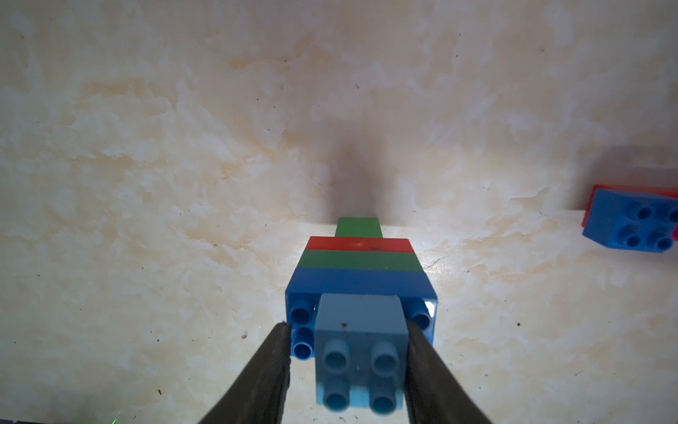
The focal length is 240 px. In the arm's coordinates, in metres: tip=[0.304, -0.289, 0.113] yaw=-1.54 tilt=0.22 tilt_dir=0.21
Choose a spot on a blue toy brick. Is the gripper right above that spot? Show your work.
Blue toy brick: at (361, 327)
Going straight down, the gripper lands at: (340, 339)
Offset right in the picture ≈ 0.007 m
Offset up in the picture ≈ 0.014 m
Picture right, in the arm's axes = (cos(yaw), sin(yaw)) = (cos(-1.54), sin(-1.54)) = (0.031, -1.000)
Picture up, in the arm's axes = (-sin(yaw), cos(yaw)) = (1.000, 0.031)
Move = offset right × picture right + offset up × picture up = 0.007 × (0.031, -1.000) + 0.014 × (1.000, 0.031) = (0.014, -0.007) m
New position = tip + move = (0.304, -0.289) + (0.014, -0.007) = (0.318, -0.296) m
Length of the move = √(0.014² + (-0.007)²) = 0.016 m
Lined up (within 0.02 m)? 0.016 < 0.02, so yes
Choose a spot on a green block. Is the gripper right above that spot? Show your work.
Green block: at (330, 259)
Going straight down, the gripper lands at: (340, 339)
Offset right in the picture ≈ -0.007 m
Offset up in the picture ≈ 0.015 m
Picture right, in the arm's axes = (cos(yaw), sin(yaw)) = (cos(-1.54), sin(-1.54)) = (0.031, -1.000)
Picture up, in the arm's axes = (-sin(yaw), cos(yaw)) = (1.000, 0.031)
Move = offset right × picture right + offset up × picture up = -0.007 × (0.031, -1.000) + 0.015 × (1.000, 0.031) = (0.015, 0.007) m
New position = tip + move = (0.304, -0.289) + (0.015, 0.007) = (0.319, -0.282) m
Length of the move = √(0.015² + 0.007²) = 0.017 m
Lined up (within 0.02 m)? 0.017 < 0.02, so yes
